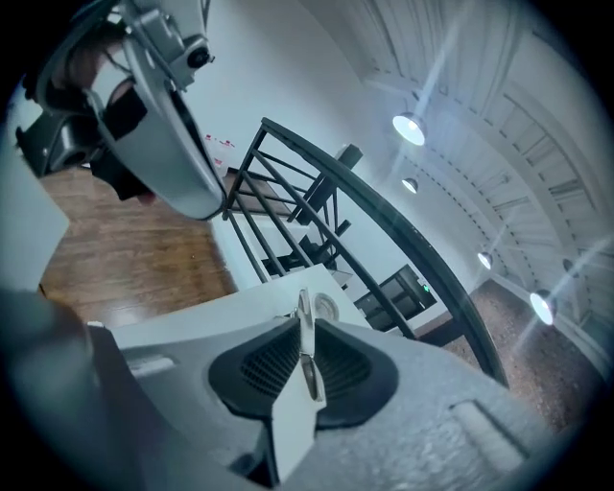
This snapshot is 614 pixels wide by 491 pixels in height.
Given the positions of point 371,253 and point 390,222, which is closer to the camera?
point 390,222

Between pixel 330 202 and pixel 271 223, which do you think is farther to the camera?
pixel 330 202

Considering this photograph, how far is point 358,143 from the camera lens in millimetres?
3140

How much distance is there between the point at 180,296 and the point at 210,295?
0.662 feet

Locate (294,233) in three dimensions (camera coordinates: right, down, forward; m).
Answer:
(-0.198, -0.214, 2.008)

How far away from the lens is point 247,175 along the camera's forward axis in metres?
0.948

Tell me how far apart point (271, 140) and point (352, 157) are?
4.425 ft

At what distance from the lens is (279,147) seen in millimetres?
2107

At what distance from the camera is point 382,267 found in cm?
546.5

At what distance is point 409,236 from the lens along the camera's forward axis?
389mm

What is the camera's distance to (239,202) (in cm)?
102.3

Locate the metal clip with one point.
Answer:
[305,357]

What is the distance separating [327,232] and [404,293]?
21.319 feet

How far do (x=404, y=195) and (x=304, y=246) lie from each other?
13.894 ft

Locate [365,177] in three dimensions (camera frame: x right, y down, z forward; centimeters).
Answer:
(201.7, -253.0, 469.2)

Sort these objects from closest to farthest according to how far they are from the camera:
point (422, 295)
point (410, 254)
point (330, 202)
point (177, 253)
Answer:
point (410, 254)
point (177, 253)
point (330, 202)
point (422, 295)

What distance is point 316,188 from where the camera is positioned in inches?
69.60

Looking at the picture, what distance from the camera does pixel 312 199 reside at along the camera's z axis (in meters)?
1.905
